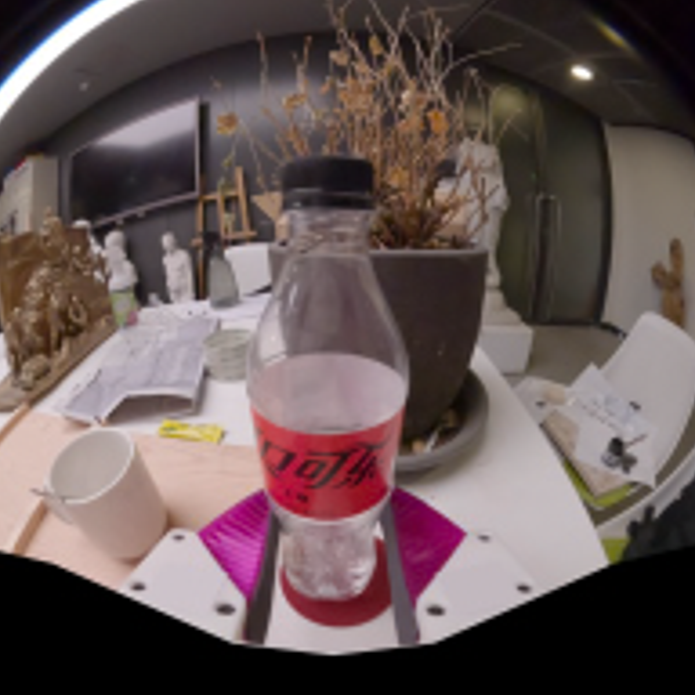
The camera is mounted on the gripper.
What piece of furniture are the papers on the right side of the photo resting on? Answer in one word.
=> Chair
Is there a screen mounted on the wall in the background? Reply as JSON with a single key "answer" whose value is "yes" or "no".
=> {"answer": "yes"}
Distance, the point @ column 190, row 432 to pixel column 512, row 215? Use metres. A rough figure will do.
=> 3.0
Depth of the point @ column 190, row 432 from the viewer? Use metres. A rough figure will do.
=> 0.3
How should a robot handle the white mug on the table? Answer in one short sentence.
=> Grip it gently and keep it upright, since it may be breakable.
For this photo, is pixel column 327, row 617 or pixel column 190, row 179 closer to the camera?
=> pixel column 327, row 617
